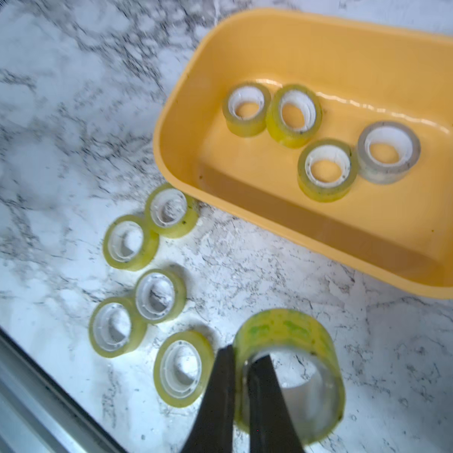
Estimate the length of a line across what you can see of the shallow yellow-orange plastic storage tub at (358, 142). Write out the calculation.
Real span ~ 16.4 cm
Endpoints: (319, 253), (399, 29)
Span in the image = sqrt((399 - 319)**2 + (253 - 29)**2) = 238 px
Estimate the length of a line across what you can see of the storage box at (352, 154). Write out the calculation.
Real span ~ 16.4 cm
Endpoints: (320, 253), (395, 28)
Span in the image = sqrt((395 - 320)**2 + (253 - 28)**2) = 237 px
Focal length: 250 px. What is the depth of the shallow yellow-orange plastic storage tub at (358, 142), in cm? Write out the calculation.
Distance = focal length * real span / span in the image = 250 * 16.4 / 238 = 17.2 cm
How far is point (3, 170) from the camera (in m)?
0.318
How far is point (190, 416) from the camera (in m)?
0.201
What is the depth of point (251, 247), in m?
0.229
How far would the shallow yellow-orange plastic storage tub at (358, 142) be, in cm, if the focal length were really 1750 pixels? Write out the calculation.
Distance = focal length * real span / span in the image = 1750 * 16.4 / 238 = 120.6 cm
